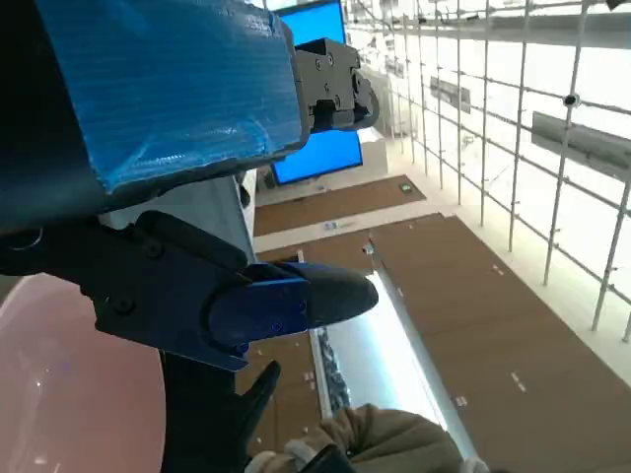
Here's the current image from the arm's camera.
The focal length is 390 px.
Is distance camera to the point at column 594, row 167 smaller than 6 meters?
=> yes
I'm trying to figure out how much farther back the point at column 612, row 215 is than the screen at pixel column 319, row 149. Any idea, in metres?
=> 1.03 meters
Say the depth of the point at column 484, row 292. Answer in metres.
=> 2.89 meters
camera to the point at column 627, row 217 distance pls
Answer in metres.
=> 2.47 meters
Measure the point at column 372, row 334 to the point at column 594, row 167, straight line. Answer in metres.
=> 1.95 meters
